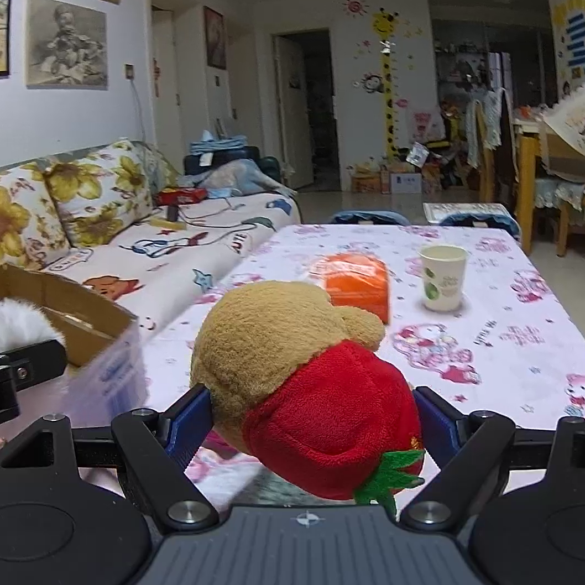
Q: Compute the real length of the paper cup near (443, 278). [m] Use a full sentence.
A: Judging from the image, the paper cup near (443, 278) is about 0.09 m long.
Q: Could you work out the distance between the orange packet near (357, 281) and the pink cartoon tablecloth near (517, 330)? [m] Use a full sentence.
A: distance from the orange packet near (357, 281) to the pink cartoon tablecloth near (517, 330) is roughly 0.21 m
